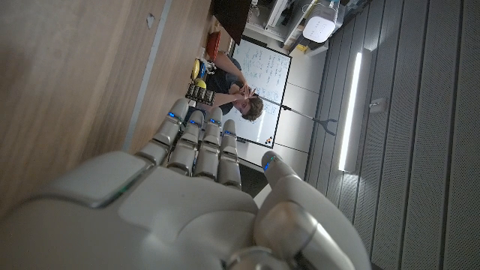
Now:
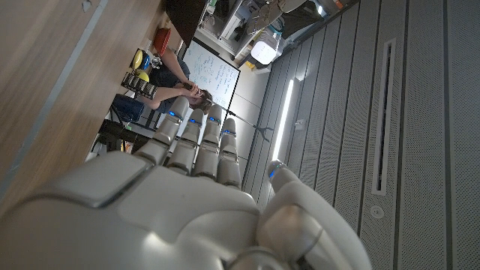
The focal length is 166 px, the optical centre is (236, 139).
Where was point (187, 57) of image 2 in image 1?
[235, 56]
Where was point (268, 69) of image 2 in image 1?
[325, 47]
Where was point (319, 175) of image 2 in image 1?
[415, 168]
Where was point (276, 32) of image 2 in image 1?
[333, 0]
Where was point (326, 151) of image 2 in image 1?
[425, 134]
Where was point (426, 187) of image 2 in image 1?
out of view
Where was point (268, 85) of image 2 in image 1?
[327, 66]
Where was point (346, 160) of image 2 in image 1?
[466, 145]
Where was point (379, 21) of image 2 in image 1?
out of view
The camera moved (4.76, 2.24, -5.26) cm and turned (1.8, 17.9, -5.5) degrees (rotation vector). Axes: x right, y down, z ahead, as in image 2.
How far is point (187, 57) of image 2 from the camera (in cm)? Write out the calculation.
Same point in image 1: (235, 56)
Lens distortion: small, but non-square pixels can throw off triangulation
Estimated depth ≈ 212.0 cm
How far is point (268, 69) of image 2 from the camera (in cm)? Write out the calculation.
Same point in image 1: (325, 47)
Lens distortion: small, but non-square pixels can throw off triangulation
Estimated depth ≈ 285.2 cm
